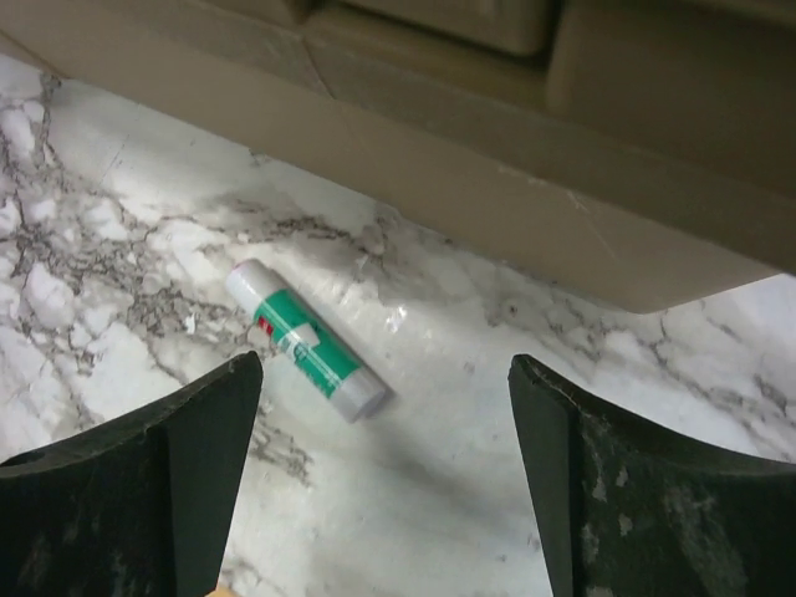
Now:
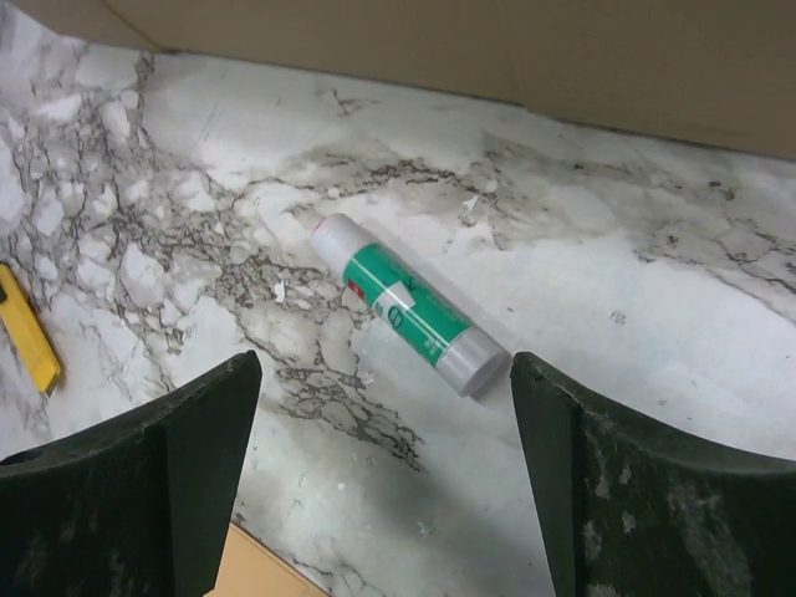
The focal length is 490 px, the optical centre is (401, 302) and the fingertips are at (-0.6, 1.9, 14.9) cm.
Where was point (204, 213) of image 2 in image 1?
[116, 241]
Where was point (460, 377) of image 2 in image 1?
[351, 408]
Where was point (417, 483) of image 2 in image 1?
[306, 496]
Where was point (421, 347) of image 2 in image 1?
[318, 381]
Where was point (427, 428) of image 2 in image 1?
[317, 451]
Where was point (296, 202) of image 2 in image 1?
[208, 242]
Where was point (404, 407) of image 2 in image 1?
[299, 432]
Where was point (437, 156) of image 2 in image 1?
[335, 215]
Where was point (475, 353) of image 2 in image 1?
[366, 389]
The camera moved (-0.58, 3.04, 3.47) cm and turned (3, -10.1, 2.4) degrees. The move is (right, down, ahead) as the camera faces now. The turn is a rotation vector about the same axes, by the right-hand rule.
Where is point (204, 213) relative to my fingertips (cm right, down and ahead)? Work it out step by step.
In image 1: (116, 241)
Lens distortion: small
With the camera's turn undone = (116, 241) rotated by (-3, 10.1, -2.4) degrees = (221, 280)
Parallax in y = 280 - 213 = 67 px
Pixels from centre = 280 - 302 = -22 px
Depth = (focal length * move down - pixels from centre * move ahead) / parallax = (490 * 3.04 - (-22) * 3.47) / 67 = (1489.6 - (-76.34)) / 67 = 1565.94 / 67 = 23.4 cm
Right of the camera = (x - centre x) * depth / focal length = (204 - 401) * 23.4 / 490 = -9.4 cm
Down from the camera = (y - centre y) * depth / focal length = (213 - 302) * 23.4 / 490 = -4.3 cm
Offset = (right, down, depth) - fingertips = (-9.4, -4.3, 23.4) - (-0.6, 1.9, 14.9) = (-8.8, -6.2, 8.5) cm
Between the fingers? no
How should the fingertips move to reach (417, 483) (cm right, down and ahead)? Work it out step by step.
In image 1: (306, 496)
Lens distortion: small
With the camera's turn undone = (306, 496) rotated by (-3, 10.1, -2.4) degrees = (401, 525)
Parallax in y = 525 - 483 = 42 px
Pixels from centre = 525 - 302 = 223 px
Depth = (focal length * move down - pixels from centre * move ahead) / parallax = (490 * 3.04 - 223 * 3.47) / 42 = (1489.6 - 773.81) / 42 = 715.79 / 42 = 17.0 cm
Right of the camera = (x - centre x) * depth / focal length = (417 - 401) * 17.0 / 490 = 0.6 cm
Down from the camera = (y - centre y) * depth / focal length = (483 - 302) * 17.0 / 490 = 6.3 cm
Offset = (right, down, depth) - fingertips = (0.6, 6.3, 17.0) - (-0.6, 1.9, 14.9) = (1.2, 4.4, 2.1) cm
Between the fingers? no
